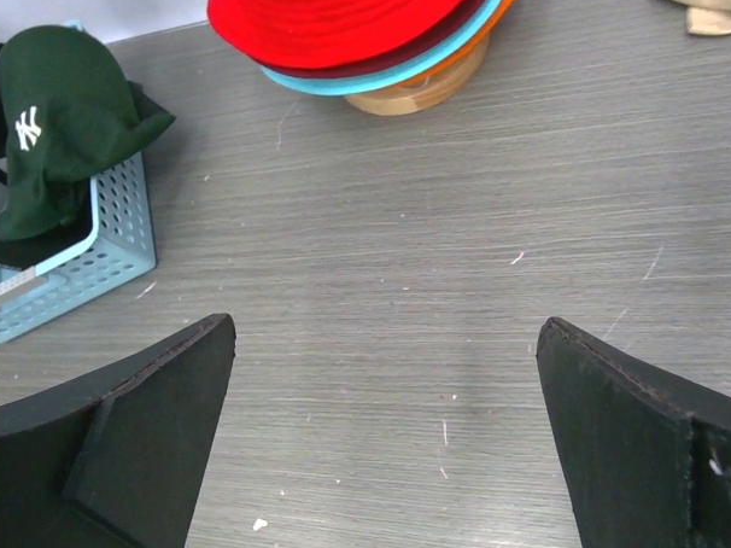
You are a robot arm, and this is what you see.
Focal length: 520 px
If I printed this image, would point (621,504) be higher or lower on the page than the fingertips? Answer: lower
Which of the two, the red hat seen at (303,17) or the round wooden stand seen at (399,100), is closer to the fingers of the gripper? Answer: the red hat
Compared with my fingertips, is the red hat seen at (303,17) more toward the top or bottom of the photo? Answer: top
